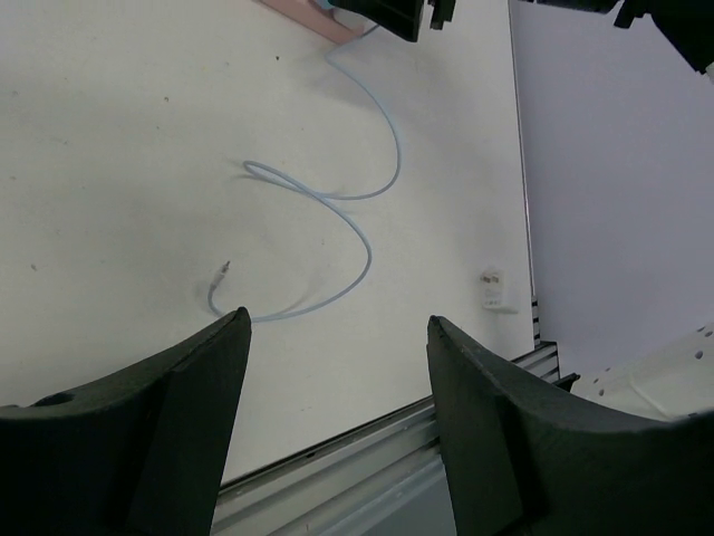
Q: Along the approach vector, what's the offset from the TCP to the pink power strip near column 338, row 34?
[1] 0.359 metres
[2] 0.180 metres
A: [1] 0.359 metres
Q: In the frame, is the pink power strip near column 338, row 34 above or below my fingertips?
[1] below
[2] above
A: [2] above
